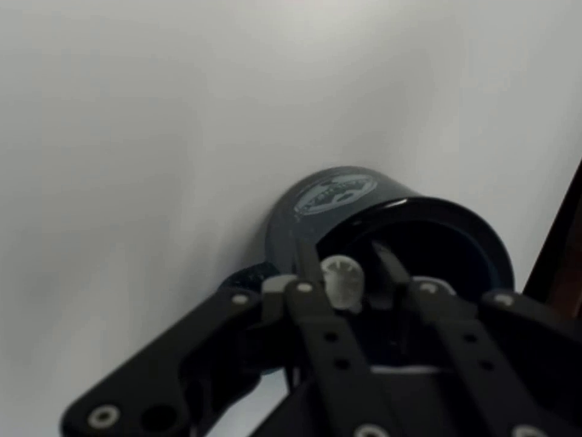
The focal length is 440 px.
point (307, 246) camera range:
0.159 metres
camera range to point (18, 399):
0.261 metres
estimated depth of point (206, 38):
0.223 metres
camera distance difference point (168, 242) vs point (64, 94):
0.034 metres
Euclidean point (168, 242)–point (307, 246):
0.119 metres
